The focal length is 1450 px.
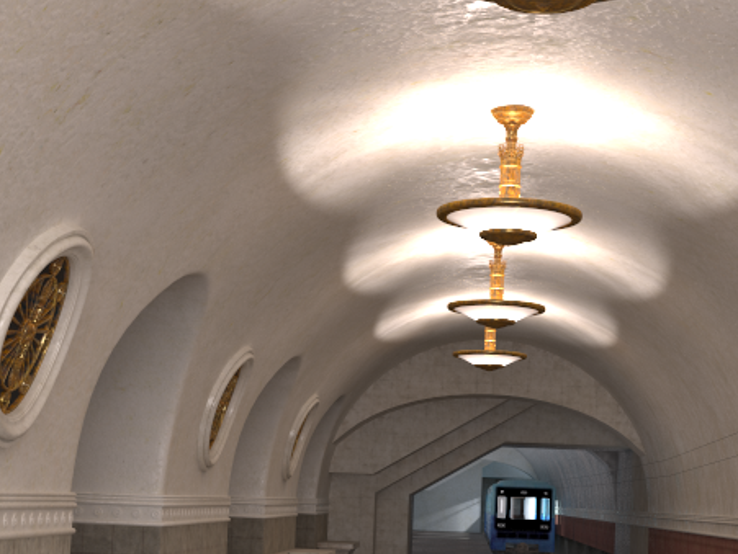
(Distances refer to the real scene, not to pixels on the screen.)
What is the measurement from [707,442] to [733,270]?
6.13 metres

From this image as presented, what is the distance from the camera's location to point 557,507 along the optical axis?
164 feet

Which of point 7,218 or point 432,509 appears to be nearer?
point 7,218

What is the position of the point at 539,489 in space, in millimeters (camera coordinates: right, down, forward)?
(5736, 7167, 48514)

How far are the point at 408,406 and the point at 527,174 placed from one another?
13.3 metres

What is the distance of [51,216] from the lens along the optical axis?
7300 mm

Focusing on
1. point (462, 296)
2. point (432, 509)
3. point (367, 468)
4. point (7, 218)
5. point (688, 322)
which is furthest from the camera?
point (432, 509)

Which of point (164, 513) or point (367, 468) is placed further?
point (367, 468)

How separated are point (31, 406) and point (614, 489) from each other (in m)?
23.8

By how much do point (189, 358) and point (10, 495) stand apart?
386 centimetres

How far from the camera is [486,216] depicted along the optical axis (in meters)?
9.82

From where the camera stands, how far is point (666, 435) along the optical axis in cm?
2092

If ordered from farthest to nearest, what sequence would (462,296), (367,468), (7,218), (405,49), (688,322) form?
1. (367,468)
2. (462,296)
3. (688,322)
4. (405,49)
5. (7,218)

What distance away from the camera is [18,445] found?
7974 mm

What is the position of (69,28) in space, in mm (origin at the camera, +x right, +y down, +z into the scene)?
(-1242, -1027, 6107)

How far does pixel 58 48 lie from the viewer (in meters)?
6.16

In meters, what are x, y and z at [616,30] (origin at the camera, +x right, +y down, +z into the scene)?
(1.40, -1.39, 8.32)

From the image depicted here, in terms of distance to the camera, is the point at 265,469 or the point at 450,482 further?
the point at 450,482

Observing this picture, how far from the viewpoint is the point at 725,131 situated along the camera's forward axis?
9.35 m

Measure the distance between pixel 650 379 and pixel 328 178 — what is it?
9943 millimetres

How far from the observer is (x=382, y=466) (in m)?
25.1

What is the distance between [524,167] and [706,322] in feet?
11.7

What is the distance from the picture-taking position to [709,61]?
8340 mm
